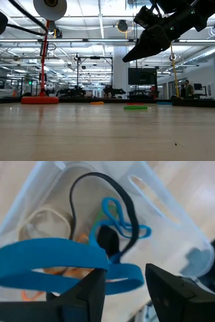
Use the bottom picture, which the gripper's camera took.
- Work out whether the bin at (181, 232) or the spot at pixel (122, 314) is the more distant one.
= spot at pixel (122, 314)
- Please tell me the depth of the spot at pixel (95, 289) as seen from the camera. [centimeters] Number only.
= 6.9
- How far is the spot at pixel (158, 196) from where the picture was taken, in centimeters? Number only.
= 16.2
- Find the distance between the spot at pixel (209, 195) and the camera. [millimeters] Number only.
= 181
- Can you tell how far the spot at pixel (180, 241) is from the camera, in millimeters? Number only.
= 205
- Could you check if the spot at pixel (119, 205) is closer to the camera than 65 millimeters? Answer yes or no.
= no
